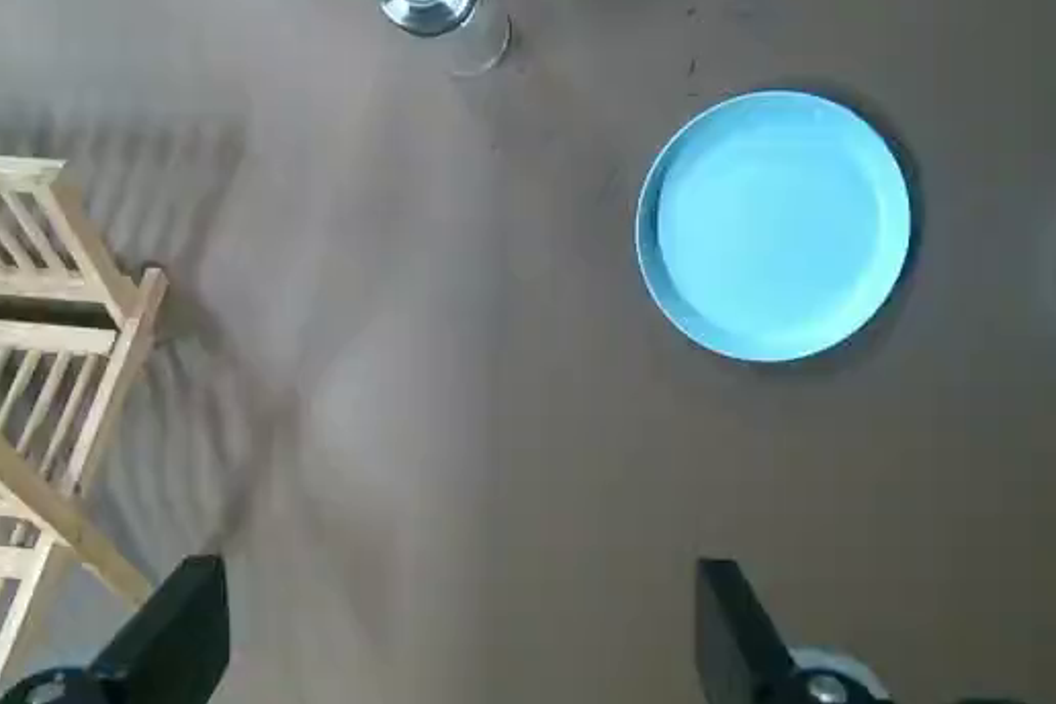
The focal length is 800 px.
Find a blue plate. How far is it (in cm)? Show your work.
Position in the image: (774, 217)
Edge pixels: (675, 323), (871, 128)
Apparent size = sqrt((871 - 675)^2 + (323 - 128)^2) = 276 px
Physical size ≈ 18.8 cm
Distance = focal length * physical size / apparent size = 800 * 18.8 / 276 = 54.5 cm
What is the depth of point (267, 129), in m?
0.570
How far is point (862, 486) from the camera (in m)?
0.582
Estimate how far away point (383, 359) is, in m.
0.593
